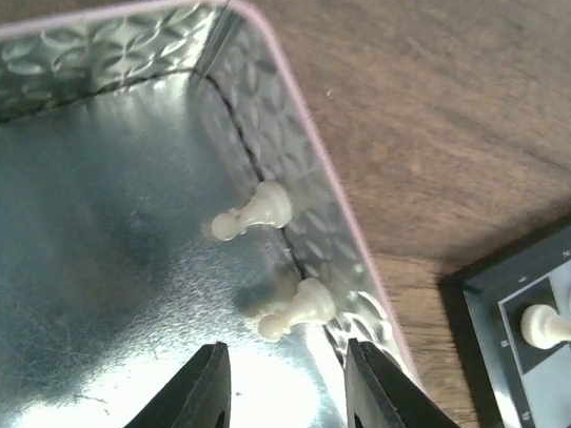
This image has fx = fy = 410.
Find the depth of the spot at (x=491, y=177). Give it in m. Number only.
0.192
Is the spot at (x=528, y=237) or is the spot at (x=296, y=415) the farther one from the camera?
spot at (x=528, y=237)
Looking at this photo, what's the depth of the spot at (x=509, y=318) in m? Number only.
0.167
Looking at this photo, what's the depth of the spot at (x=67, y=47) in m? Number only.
0.089
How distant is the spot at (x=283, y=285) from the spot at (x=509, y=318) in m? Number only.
0.097
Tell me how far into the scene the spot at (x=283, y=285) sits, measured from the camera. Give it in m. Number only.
0.143
